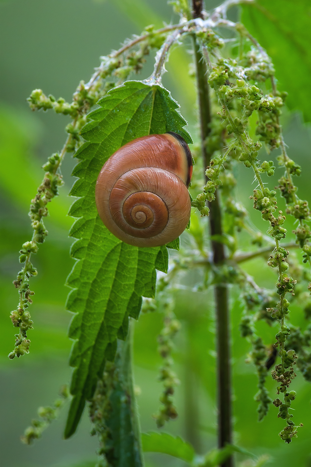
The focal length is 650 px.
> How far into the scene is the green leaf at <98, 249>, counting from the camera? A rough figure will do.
roughly 12 cm
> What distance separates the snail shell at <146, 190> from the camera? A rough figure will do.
roughly 11 cm
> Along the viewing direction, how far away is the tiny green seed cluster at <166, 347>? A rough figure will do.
roughly 15 cm
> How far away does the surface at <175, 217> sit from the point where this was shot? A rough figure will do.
roughly 11 cm
